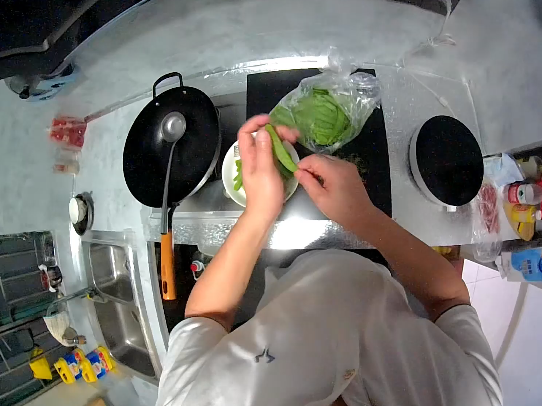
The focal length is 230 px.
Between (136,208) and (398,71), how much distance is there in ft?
3.330

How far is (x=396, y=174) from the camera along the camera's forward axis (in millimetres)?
573

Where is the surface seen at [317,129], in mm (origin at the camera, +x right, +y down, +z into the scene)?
(107, -174, 500)

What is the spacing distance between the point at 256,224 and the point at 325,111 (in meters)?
0.326

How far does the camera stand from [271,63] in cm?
61.4

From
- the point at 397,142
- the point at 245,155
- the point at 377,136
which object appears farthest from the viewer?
the point at 397,142

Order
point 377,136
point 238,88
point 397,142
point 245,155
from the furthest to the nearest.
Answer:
point 238,88
point 397,142
point 377,136
point 245,155

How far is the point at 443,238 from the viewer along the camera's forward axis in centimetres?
53.1

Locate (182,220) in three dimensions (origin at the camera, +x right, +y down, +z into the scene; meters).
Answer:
(-0.289, 0.056, 0.690)

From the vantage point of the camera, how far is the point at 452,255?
108.8 centimetres

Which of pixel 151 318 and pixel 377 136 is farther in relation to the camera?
pixel 151 318

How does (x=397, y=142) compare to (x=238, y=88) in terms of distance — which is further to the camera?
(x=238, y=88)

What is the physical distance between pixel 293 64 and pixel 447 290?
70.5cm

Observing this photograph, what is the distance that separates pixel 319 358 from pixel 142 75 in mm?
894

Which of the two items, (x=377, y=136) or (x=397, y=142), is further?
(x=397, y=142)

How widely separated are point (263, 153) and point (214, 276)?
198 mm

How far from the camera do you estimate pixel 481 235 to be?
0.478m

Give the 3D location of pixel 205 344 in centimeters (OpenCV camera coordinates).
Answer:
(-8.9, 18.6, 24.6)

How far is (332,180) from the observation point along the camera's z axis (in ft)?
0.935

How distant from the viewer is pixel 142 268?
0.715 meters

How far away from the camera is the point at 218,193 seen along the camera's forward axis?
25.89 inches

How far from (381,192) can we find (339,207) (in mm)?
259

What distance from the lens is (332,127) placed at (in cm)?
48.2
